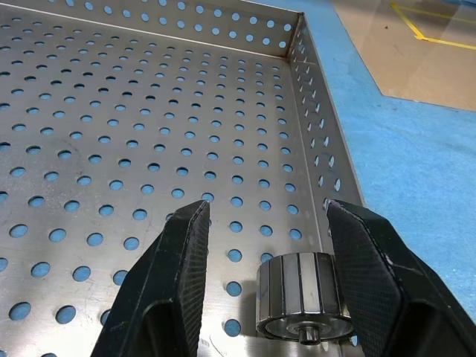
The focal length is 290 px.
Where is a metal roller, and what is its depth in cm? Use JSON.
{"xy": [300, 309], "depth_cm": 9.6}
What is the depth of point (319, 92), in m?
0.192
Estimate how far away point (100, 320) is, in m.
0.113
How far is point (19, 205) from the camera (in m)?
0.136
